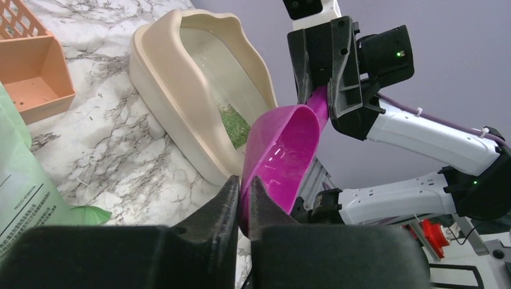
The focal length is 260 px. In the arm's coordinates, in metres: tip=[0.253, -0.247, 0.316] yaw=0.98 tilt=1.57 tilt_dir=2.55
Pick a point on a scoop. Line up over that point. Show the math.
Scoop: pixel (300, 117)
Where the gripper would land: (87, 279)
Gap right in the picture ~ 0.038 m
Gap up in the picture ~ 0.064 m
Picture right, in the arm's axes = (cos(yaw), sin(yaw)) = (cos(0.98), sin(0.98)) = (0.557, 0.830)
Picture up, in the arm's axes = (-sin(yaw), cos(yaw)) = (-0.830, 0.557)
Move = gap right * picture right + gap up * picture up = 0.038 * (0.557, 0.830) + 0.064 * (-0.830, 0.557) = (-0.032, 0.067) m
New position = tip + move = (0.253, -0.247) + (-0.032, 0.067) = (0.221, -0.180) m
Distance to move = sqrt((-0.032)**2 + 0.067**2) = 0.074 m
Lined up to begin with (within 0.02 m)? 0.074 >= 0.02, so no
